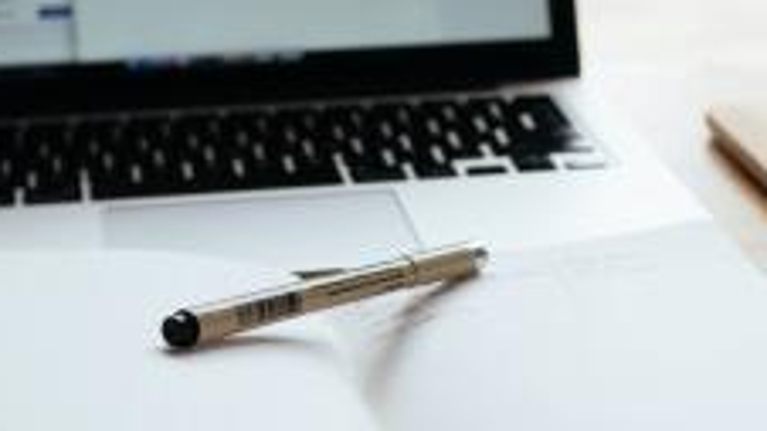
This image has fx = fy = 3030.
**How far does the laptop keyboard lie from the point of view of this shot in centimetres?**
It's 115.1 cm away.

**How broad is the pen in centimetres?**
It measures about 0.9 cm.

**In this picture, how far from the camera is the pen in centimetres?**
Roughly 95.2 cm from the viewpoint.

